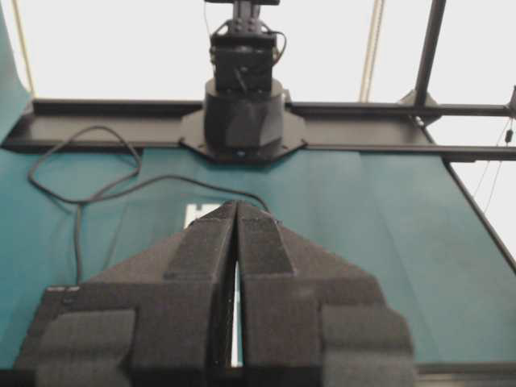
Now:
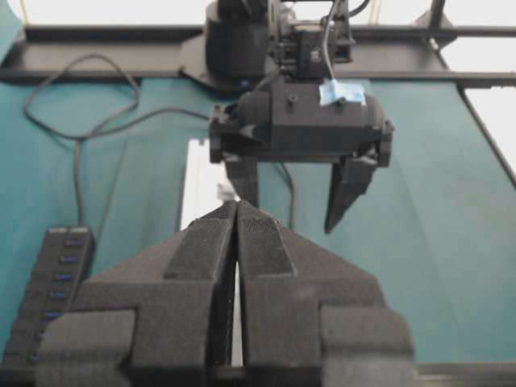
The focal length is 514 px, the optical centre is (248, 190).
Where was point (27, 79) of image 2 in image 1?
[33, 148]
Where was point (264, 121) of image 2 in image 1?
moved
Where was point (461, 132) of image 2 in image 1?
[448, 201]
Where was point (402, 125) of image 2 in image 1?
[390, 192]
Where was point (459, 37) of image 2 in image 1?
[443, 115]
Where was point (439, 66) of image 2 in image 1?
[425, 140]
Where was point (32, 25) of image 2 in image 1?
[40, 99]
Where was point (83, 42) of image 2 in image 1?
[88, 115]
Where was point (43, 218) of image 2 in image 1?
[42, 278]
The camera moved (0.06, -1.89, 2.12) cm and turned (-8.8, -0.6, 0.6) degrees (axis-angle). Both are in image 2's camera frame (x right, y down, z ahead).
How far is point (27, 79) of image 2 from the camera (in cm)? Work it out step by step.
In image 1: (33, 148)
Lens distortion: small
With the camera's turn undone = (33, 148) rotated by (8.8, 0.6, -0.6) degrees = (33, 70)
Shift in y = 70 - 79 = -9 px, too small to triangulate
Depth by eye ≈ 76.2 cm
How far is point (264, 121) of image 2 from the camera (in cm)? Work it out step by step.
In image 1: it moved, so can't triangulate
Depth by eye ≈ 34.8 cm
